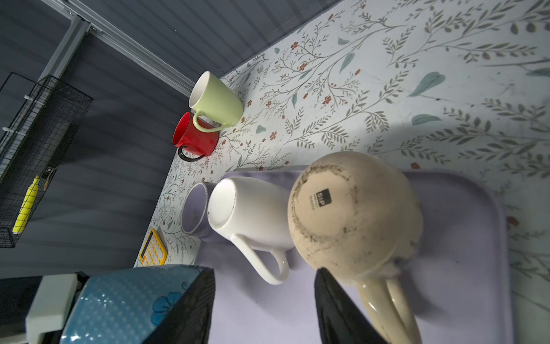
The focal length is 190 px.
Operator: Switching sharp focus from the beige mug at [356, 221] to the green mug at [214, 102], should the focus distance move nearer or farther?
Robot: farther
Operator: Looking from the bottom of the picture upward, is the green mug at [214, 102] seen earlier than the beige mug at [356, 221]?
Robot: no
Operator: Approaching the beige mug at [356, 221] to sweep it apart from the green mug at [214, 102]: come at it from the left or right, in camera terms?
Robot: left
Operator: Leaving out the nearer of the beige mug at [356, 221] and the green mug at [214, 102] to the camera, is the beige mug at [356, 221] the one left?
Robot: no
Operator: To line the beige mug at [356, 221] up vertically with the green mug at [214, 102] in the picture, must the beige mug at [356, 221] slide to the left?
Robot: yes
